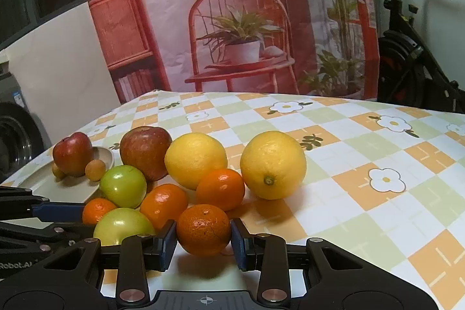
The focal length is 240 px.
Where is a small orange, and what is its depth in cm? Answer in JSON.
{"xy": [223, 187], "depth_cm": 19.2}
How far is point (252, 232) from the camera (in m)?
0.181
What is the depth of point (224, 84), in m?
0.933
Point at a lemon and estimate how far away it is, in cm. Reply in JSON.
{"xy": [273, 161], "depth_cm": 17.4}
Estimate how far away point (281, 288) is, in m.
0.061
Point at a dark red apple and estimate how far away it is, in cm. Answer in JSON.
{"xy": [143, 147], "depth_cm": 24.7}
